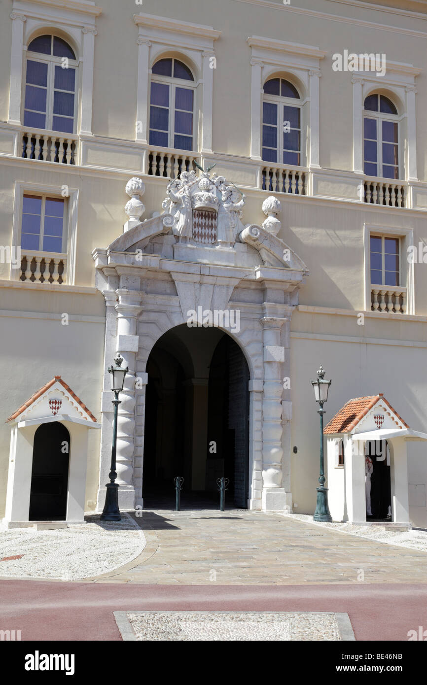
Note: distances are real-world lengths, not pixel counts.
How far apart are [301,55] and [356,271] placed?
221 inches

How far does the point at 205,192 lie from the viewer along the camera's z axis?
1670 cm

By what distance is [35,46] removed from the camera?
16812 millimetres

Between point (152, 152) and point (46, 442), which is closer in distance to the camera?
point (46, 442)

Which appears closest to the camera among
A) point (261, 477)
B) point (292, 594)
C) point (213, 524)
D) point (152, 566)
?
point (292, 594)

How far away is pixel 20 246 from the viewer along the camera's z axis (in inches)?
622

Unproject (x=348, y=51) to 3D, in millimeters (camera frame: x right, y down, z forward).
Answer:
(3465, -7493, 19078)

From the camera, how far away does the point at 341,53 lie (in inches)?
749

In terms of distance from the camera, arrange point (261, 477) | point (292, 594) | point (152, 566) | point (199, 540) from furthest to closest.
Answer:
point (261, 477), point (199, 540), point (152, 566), point (292, 594)

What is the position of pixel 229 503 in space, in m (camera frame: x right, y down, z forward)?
(0.39, 3.91, 17.98)

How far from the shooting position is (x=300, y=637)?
20.3 feet

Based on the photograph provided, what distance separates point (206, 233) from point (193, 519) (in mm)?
6390

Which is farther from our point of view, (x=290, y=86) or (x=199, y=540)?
(x=290, y=86)

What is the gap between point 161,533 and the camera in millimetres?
12344

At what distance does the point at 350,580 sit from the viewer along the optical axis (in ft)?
29.4

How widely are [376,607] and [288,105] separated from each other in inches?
560

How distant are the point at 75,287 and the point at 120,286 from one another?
0.96 m

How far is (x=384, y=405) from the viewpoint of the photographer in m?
15.6

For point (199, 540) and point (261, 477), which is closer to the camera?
point (199, 540)

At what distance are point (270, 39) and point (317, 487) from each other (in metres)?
10.9

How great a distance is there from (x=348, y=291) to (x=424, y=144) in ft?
15.6

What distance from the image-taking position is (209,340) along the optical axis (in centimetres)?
2208

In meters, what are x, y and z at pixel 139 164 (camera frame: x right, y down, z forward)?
(-1.69, -4.04, 16.88)
